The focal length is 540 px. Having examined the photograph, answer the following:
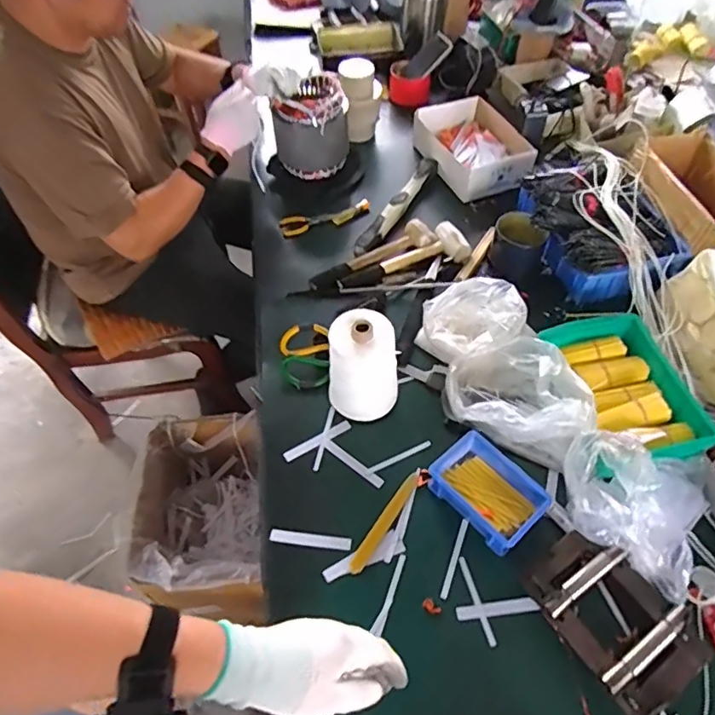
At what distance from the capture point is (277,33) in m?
1.519

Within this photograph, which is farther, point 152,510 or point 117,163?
point 152,510

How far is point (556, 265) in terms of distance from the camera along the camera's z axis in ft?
3.355

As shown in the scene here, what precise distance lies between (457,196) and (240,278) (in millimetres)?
589

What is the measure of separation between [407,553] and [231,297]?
90.5 cm

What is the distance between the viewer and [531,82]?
54.51 inches

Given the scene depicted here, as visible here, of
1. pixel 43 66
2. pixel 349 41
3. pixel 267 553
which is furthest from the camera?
pixel 349 41

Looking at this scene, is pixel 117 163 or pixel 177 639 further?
pixel 117 163

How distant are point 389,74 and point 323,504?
1115 millimetres

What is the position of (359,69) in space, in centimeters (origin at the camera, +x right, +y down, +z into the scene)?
(0.4, -62.9, 118.7)

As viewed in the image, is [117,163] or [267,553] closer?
[267,553]

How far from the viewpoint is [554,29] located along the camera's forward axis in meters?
1.350

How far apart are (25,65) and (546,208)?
898mm

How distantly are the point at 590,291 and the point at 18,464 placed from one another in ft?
5.350

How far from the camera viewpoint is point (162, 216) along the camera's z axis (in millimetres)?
1020

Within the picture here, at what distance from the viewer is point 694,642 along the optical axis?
621 millimetres

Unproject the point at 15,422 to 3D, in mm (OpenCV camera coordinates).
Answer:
(-1137, 217, 1800)

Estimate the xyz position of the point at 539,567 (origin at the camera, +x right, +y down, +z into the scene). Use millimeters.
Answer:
(232, 267, 674)

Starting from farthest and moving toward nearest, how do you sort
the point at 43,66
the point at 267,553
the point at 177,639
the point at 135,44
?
the point at 135,44, the point at 43,66, the point at 267,553, the point at 177,639

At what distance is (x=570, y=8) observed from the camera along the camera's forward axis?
1.424m

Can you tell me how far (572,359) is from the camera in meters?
0.856

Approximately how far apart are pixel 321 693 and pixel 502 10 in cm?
166.6

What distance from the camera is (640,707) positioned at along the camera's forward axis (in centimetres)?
58.5
